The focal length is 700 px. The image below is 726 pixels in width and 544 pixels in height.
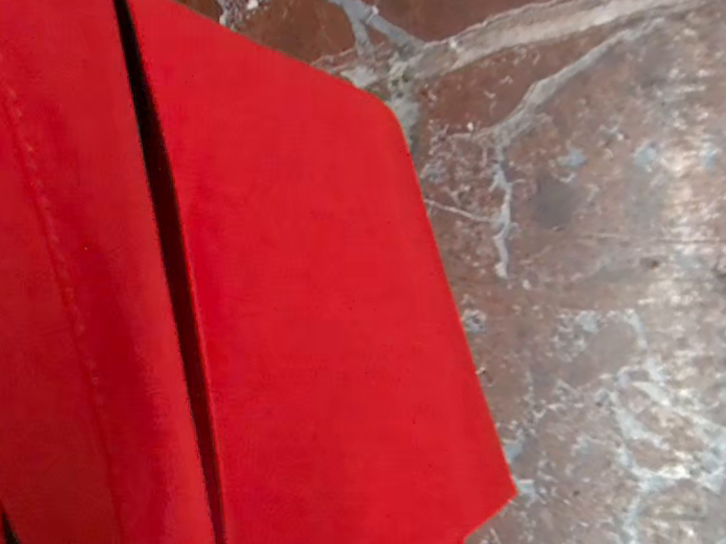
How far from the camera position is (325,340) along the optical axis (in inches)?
5.48

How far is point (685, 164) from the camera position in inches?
6.66

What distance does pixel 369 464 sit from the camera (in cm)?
13.7

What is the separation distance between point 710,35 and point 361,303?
0.270ft

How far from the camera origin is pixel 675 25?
0.173 meters

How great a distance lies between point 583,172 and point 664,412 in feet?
0.153

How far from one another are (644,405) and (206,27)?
11.1 centimetres

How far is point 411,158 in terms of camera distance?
152 mm

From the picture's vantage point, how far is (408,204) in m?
0.150

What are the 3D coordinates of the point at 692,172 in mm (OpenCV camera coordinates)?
(58, -16, 169)

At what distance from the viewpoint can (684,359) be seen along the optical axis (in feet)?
0.538

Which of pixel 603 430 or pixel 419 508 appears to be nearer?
pixel 419 508

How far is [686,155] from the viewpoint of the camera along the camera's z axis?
169mm

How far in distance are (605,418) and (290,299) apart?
0.067 m

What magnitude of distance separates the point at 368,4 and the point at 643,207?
0.223ft

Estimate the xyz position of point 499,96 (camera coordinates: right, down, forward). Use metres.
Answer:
(0.025, -0.033, 0.171)

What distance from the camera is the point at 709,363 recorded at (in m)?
0.164

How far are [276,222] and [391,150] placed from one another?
2.6cm

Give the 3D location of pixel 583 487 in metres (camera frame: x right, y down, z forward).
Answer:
(0.041, 0.041, 0.160)
